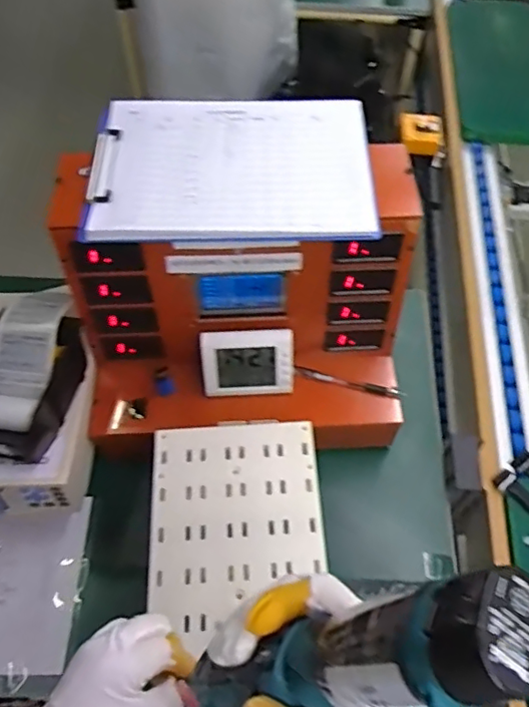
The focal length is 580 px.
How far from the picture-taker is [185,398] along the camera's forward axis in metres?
0.761

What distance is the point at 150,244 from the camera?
2.091 feet

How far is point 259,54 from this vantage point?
4.472 feet

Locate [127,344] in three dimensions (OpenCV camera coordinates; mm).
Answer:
(-179, -12, 763)

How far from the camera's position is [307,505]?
0.603 meters

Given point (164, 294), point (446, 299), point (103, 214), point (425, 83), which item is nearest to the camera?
point (103, 214)

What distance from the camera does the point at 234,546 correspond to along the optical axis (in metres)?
0.582

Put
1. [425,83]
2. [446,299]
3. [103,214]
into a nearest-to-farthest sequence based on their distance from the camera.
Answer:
1. [103,214]
2. [446,299]
3. [425,83]

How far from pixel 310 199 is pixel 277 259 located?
7.6 centimetres

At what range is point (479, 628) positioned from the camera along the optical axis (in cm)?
18.5

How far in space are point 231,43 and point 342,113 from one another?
2.524ft

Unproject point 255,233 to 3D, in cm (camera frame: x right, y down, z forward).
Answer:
(-0.9, -12.8, 62.2)

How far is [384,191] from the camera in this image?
63.6 cm

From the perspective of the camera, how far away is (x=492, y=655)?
0.594 ft

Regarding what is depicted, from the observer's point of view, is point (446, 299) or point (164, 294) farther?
point (446, 299)

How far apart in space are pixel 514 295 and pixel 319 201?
1029 mm

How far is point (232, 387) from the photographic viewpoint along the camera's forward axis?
75.1 cm

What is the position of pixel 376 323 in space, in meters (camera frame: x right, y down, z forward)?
(0.146, -0.039, 0.753)

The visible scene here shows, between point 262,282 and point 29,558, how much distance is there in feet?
1.467

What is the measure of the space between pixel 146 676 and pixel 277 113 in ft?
1.963

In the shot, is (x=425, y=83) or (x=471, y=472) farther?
(x=425, y=83)

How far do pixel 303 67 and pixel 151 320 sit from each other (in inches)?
43.42

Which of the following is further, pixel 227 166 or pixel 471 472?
pixel 471 472
